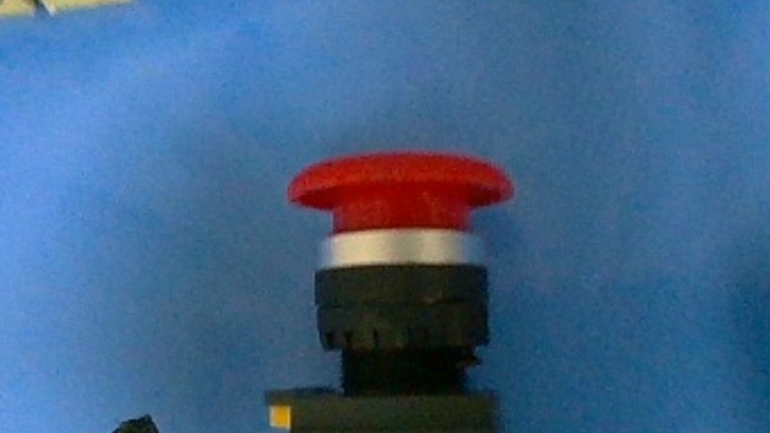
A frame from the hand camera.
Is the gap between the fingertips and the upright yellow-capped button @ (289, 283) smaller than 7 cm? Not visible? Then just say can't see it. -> can't see it
